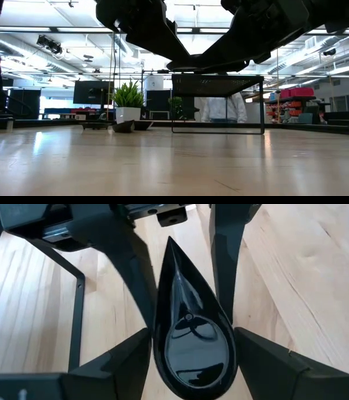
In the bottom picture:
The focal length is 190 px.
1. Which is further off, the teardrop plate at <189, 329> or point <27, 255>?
point <27, 255>
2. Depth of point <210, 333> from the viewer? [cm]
10.0 cm
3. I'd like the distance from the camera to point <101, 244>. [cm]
10.3 cm
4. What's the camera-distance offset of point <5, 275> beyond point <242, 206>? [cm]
29.1 cm
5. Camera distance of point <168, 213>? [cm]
12.0 cm
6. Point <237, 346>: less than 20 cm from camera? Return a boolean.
true
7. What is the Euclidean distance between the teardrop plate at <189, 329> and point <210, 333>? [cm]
1.1 cm
